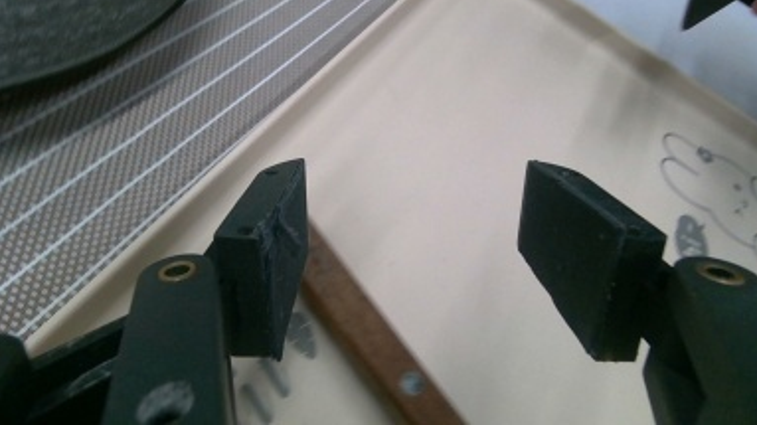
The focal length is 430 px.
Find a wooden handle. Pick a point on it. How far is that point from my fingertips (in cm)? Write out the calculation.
Where the fingertips would meet: at (409, 195), depth ≈ 11.2 cm
Wooden handle: at (368, 352), depth ≈ 12.1 cm
Ahead = object depth - fingertip depth = 12.1 - 11.2 = 0.9 cm
Right of the fingertips ≈ -1.1 cm
Down from the fingertips ≈ 4.5 cm
Distance = sqrt(ahead^2 + right^2 + down^2) = sqrt(0.9^2 + (-1.1)^2 + 4.5^2) = 4.7 cm
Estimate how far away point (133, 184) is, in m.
0.138
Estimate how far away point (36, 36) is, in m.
0.135
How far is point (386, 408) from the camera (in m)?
0.126
